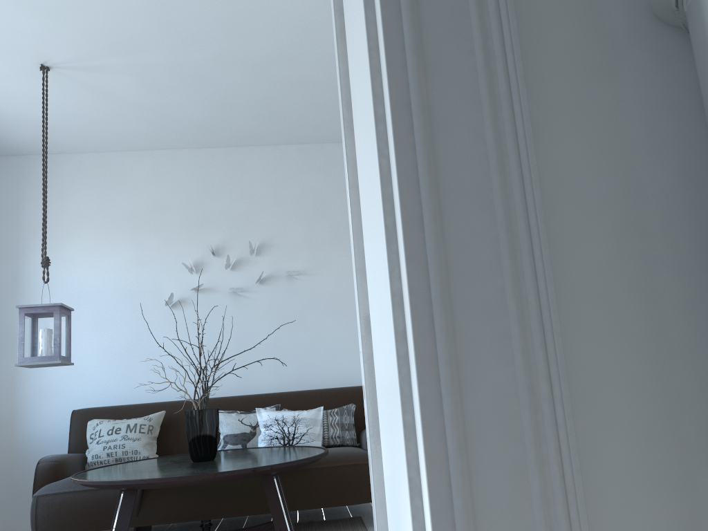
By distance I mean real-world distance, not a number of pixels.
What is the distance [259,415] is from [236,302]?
1.00 metres

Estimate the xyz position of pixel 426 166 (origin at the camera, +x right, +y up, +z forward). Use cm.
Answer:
(9, 13, 74)

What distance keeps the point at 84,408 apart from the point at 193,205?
1.70 meters

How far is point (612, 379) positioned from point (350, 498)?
3057mm

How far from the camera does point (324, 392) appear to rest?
14.5 ft

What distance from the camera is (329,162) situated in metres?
5.00

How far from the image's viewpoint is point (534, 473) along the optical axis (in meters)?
0.68

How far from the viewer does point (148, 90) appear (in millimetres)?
3962

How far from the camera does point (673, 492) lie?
748 millimetres

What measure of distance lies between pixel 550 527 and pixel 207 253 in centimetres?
433

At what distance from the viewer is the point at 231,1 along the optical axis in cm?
315

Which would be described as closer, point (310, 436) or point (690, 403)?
point (690, 403)

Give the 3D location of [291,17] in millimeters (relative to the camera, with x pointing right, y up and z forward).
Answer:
(-339, 1406, 3326)

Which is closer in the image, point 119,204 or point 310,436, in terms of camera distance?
point 310,436

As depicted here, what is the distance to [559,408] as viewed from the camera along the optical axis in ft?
2.29

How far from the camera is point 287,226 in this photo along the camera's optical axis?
15.9 ft

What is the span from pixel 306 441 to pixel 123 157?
2667 millimetres

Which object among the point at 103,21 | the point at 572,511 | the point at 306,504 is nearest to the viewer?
the point at 572,511

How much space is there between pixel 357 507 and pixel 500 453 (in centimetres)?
391

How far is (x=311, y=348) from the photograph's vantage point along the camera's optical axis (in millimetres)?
4695

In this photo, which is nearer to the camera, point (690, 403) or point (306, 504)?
point (690, 403)

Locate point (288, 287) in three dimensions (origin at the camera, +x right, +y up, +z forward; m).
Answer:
(-0.51, -0.08, 4.77)

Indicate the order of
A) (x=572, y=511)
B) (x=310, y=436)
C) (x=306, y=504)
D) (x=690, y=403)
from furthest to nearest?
(x=310, y=436), (x=306, y=504), (x=690, y=403), (x=572, y=511)
